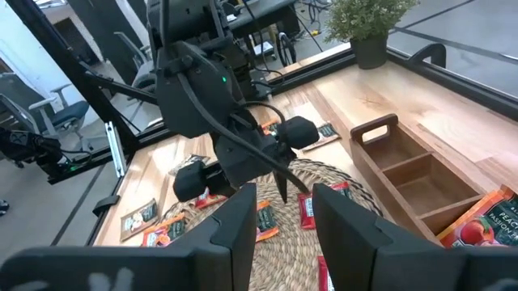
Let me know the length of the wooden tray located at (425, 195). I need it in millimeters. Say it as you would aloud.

One hundred sixty-seven millimetres

